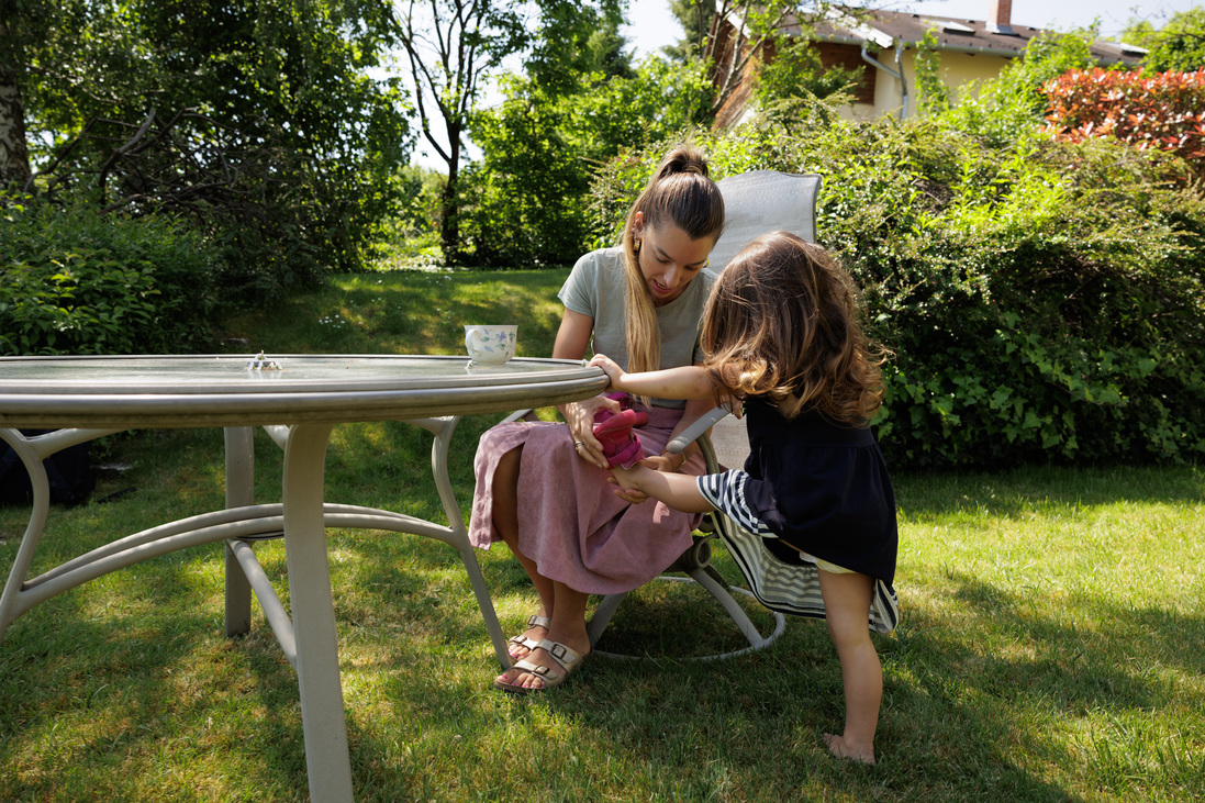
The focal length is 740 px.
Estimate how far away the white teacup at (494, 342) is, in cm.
160.3
